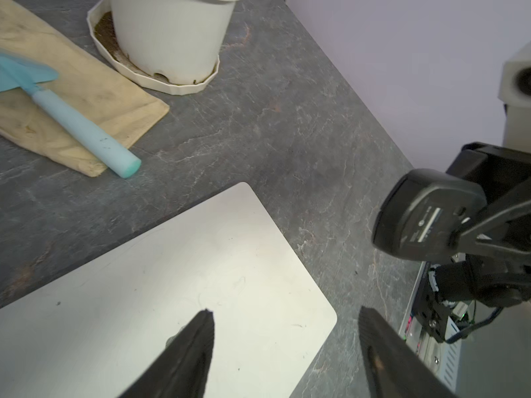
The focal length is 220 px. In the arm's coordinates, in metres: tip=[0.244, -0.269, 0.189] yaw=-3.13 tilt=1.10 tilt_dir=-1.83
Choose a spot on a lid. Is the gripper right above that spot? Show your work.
Lid: pixel (135, 276)
Where the gripper would land: (205, 336)
Error right in the image: about -0.072 m
Error up in the image: about 0.044 m
Image right, in the arm's axes = (cos(yaw), sin(yaw)) = (cos(-3.13), sin(-3.13)) = (-1.000, -0.012)
Image up, in the arm's axes = (-sin(yaw), cos(yaw)) = (0.012, -1.000)
Move = error right * image right + error up * image up = -0.072 * (-1.000, -0.012) + 0.044 * (0.012, -1.000) = (0.073, -0.043) m
Goal = tip + move = (0.244, -0.269) + (0.073, -0.043) = (0.317, -0.312) m
Length of the move = sqrt(0.073^2 + (-0.043)^2) = 0.085 m
Lined up (within 0.02 m)? 0.085 >= 0.02, so no
